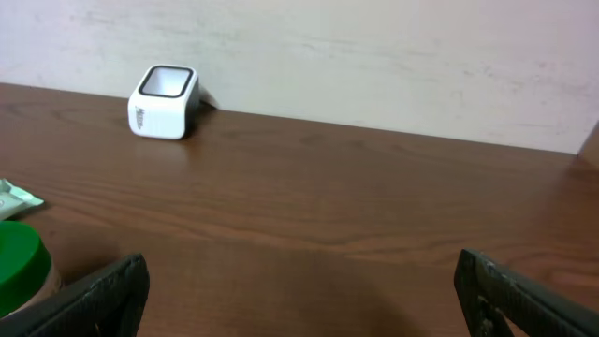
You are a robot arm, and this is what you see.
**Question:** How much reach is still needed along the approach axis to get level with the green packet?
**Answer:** About 19.5 cm

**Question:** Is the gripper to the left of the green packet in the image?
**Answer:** No

